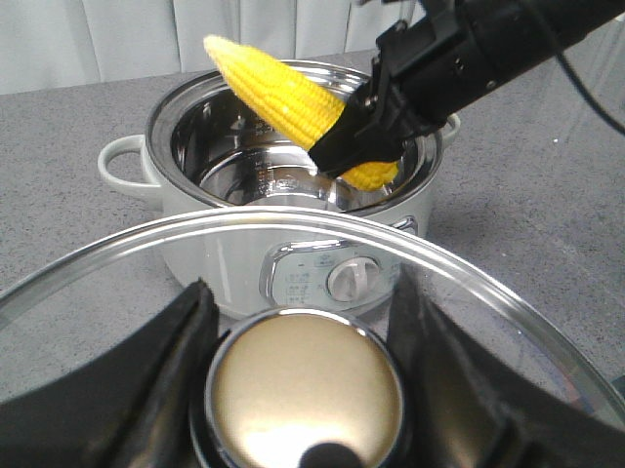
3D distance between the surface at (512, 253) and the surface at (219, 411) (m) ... 0.45
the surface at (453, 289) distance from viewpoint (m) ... 0.18
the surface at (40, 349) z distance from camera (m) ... 0.37
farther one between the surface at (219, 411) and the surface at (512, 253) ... surface at (512, 253)
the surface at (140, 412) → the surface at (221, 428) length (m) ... 0.02
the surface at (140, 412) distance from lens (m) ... 0.07
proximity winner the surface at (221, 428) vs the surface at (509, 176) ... surface at (221, 428)
